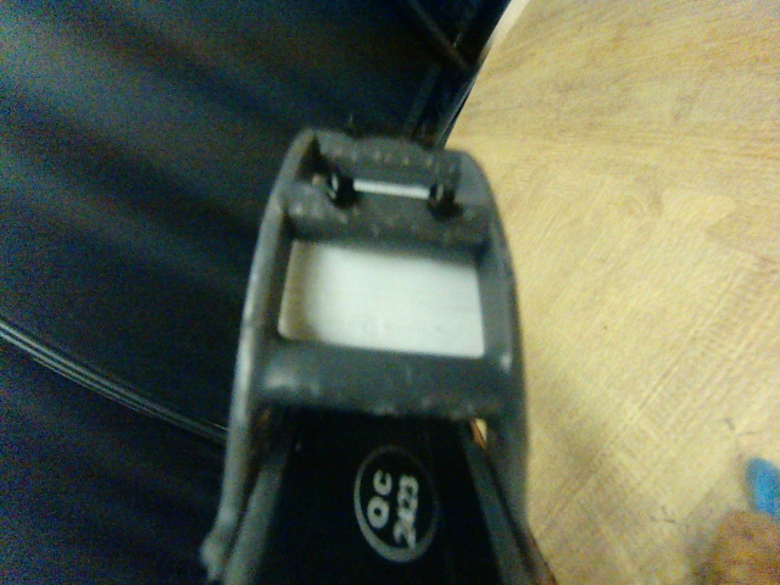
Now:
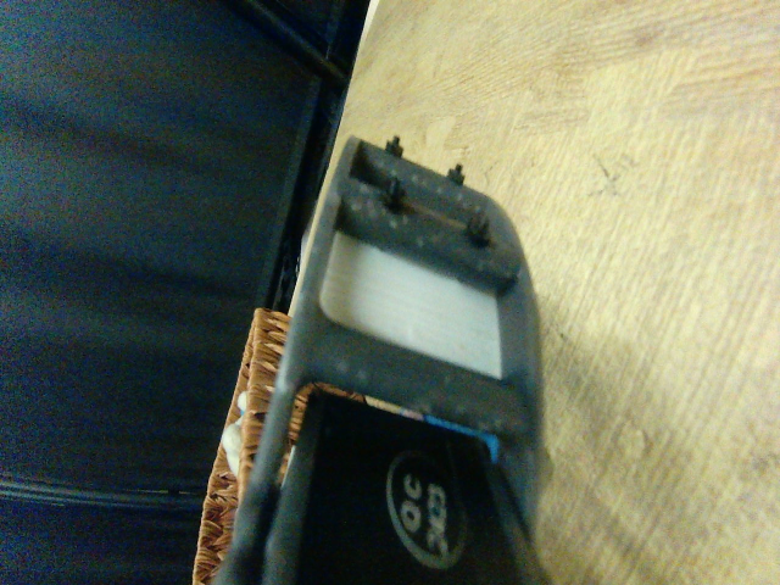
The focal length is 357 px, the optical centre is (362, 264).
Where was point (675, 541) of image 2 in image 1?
out of view
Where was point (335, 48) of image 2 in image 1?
[465, 36]
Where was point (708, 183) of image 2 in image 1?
out of view
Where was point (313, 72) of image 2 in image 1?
[434, 58]
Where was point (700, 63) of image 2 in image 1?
out of view
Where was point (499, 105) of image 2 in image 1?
out of view
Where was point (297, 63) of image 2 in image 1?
[419, 46]
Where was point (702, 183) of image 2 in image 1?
out of view
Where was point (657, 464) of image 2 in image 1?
out of view
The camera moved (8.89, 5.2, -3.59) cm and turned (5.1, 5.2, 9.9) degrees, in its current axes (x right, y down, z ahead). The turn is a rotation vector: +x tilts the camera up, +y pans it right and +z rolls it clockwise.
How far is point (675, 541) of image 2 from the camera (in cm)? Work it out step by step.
Same point in image 1: out of view, so can't triangulate
Depth: about 7.2 cm
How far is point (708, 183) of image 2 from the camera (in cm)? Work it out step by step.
Same point in image 1: out of view, so can't triangulate
Depth: about 8.5 cm
